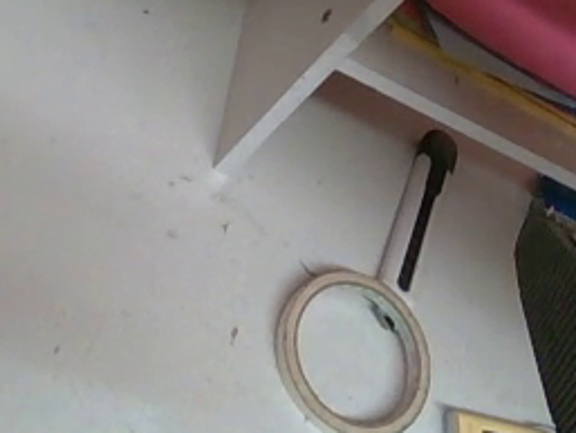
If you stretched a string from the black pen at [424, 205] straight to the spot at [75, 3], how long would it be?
Approximately 257 millimetres
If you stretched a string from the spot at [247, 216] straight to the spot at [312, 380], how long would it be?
Approximately 99 millimetres
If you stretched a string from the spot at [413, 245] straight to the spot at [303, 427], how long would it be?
Approximately 144 millimetres
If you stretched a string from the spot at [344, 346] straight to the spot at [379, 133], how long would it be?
Approximately 165 millimetres
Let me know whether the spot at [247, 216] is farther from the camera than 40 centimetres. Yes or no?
Yes
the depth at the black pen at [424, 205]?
Approximately 582 millimetres
